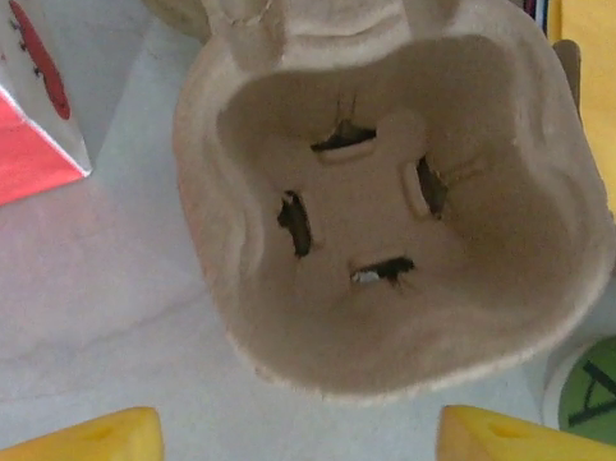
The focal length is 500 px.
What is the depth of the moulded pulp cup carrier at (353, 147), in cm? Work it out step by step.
True size ≈ 10.6 cm
Edge pixels: (180, 183), (573, 102)
Apparent size = √((573 - 180)² + (183 - 102)²) = 401 px
Depth = focal length × true size / apparent size = 500 × 10.6 / 401 = 13.2 cm
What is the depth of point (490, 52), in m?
0.136
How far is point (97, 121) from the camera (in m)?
0.191
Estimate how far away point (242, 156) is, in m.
0.138
